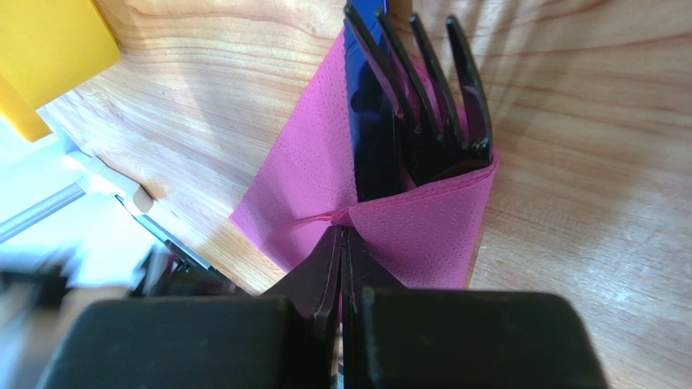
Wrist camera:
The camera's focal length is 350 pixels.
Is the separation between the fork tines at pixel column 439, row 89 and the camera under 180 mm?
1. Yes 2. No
1
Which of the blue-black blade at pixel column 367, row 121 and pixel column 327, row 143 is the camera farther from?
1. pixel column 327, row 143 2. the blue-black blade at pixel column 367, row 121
1
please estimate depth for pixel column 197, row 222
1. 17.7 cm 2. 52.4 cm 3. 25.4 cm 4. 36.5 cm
4
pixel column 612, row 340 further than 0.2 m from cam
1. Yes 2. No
2
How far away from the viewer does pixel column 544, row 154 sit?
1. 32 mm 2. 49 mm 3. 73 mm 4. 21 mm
3
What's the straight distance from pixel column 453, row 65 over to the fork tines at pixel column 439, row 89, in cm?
0.6 cm
